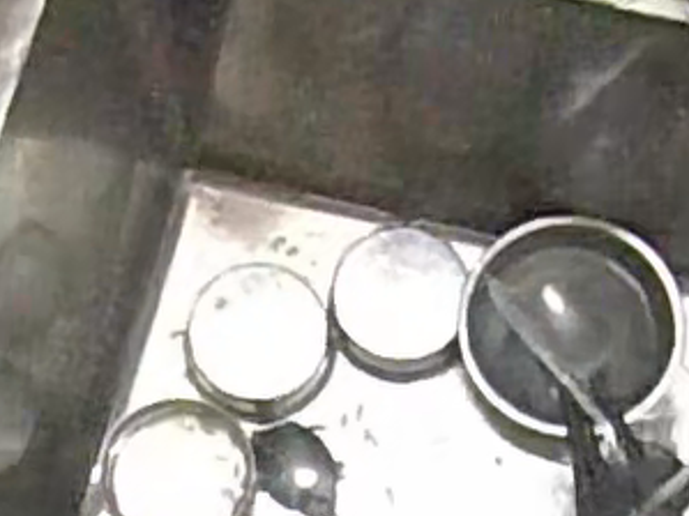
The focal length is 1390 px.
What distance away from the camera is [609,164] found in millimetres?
783

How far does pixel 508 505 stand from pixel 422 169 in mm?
199

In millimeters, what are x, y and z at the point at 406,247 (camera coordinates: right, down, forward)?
(34, -5, 747)

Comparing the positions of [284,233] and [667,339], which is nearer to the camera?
[667,339]

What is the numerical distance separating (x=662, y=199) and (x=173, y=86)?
27.6 cm

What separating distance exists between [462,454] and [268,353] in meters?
0.121

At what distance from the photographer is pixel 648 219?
78.0cm

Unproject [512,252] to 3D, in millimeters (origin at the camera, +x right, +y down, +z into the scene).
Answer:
(91, -3, 749)

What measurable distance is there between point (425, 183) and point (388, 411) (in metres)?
0.135

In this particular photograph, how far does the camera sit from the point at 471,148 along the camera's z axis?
2.621 ft

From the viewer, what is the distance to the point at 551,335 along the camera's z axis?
29.21 inches

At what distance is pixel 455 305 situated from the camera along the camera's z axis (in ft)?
2.418

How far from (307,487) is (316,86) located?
224 mm

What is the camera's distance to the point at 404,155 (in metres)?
0.804

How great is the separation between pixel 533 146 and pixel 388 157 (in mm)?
83

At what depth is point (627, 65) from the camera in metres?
0.763

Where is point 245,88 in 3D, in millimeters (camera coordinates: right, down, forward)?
(-55, -94, 785)

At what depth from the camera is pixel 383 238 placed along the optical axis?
74.7cm

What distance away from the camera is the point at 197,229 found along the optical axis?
0.799 meters
